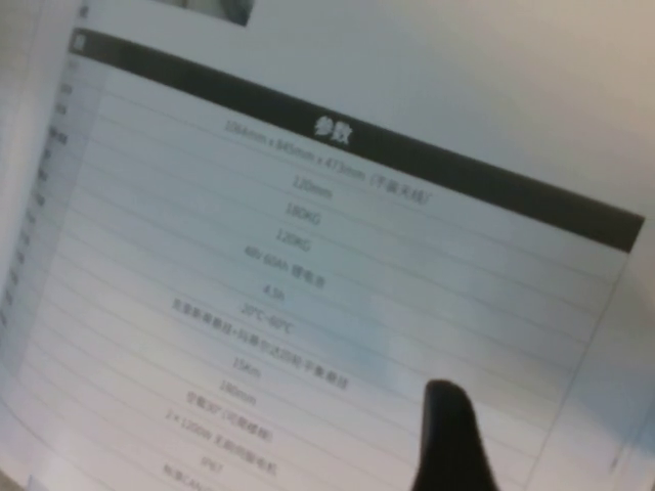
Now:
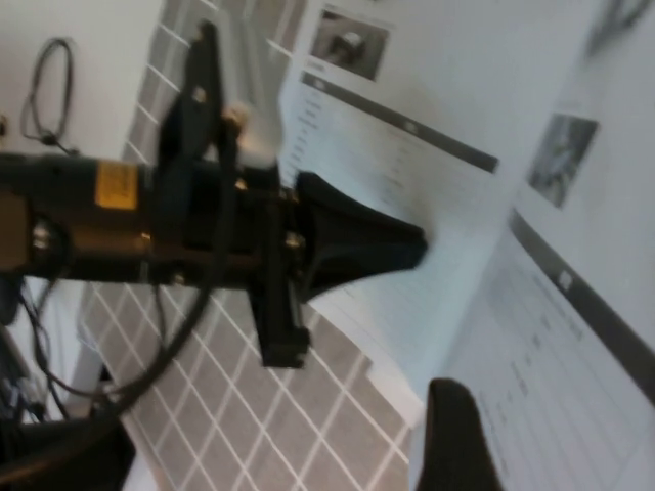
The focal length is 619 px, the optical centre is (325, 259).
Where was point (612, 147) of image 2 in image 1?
out of view
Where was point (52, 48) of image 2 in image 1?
out of view
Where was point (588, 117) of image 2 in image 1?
out of view
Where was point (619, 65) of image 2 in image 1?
out of view
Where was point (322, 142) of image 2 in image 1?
out of view
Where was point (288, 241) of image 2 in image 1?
out of view
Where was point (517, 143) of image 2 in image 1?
out of view
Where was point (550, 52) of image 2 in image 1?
out of view
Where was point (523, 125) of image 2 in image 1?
out of view
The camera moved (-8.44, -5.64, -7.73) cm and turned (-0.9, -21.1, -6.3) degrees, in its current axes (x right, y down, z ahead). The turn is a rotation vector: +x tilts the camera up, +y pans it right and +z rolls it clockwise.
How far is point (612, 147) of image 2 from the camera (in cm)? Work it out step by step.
Match in image 1: out of view, so can't triangulate
Depth ≈ 26.5 cm
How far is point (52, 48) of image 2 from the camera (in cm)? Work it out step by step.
Match in image 1: out of view, so can't triangulate
Depth ≈ 78.3 cm
